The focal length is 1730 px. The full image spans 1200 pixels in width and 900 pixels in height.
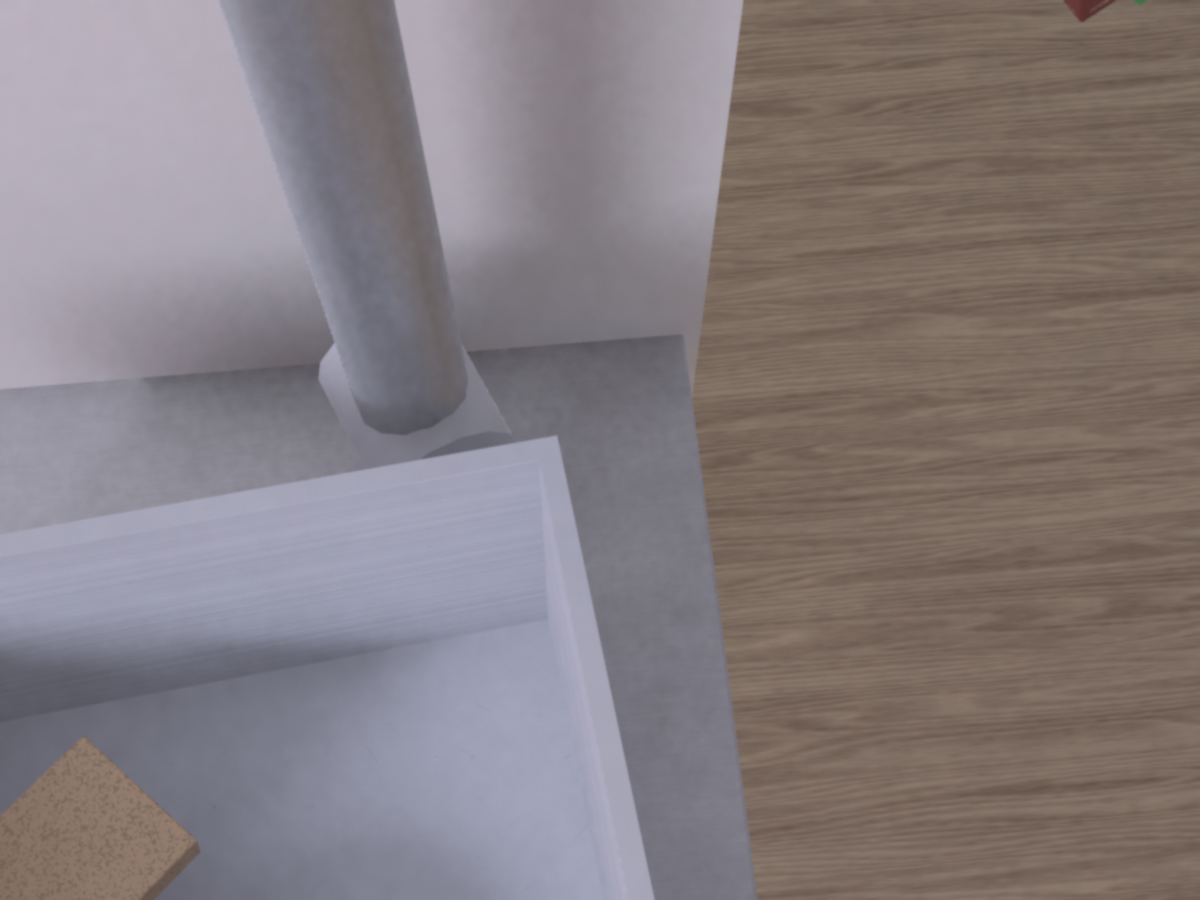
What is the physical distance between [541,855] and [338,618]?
0.164 metres

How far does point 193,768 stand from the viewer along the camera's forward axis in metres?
0.923

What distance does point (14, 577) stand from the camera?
0.765 meters

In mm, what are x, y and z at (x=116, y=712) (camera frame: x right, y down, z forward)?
(-262, 142, 936)

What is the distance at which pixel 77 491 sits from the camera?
993 millimetres

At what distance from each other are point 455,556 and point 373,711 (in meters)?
0.138

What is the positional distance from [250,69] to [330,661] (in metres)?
0.442

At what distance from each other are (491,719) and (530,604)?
0.066m

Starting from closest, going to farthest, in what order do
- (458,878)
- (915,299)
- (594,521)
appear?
(458,878) < (594,521) < (915,299)

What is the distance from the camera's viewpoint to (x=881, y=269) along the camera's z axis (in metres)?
2.128

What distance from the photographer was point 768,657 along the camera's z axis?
6.297 ft

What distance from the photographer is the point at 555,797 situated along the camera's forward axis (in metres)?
0.918

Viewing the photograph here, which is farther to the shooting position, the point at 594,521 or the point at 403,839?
the point at 594,521

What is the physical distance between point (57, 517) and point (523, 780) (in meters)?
0.309

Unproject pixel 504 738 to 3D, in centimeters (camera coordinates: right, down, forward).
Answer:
(-5.2, 15.6, 93.2)

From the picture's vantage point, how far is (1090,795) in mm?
1858

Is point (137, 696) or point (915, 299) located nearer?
point (137, 696)

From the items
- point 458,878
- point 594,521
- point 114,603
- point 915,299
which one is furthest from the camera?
point 915,299

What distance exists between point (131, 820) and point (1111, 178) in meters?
1.711

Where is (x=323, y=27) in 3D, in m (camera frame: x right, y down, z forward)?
(-0.088, -0.135, 0.550)

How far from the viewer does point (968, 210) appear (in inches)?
85.21

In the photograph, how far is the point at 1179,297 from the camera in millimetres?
2115
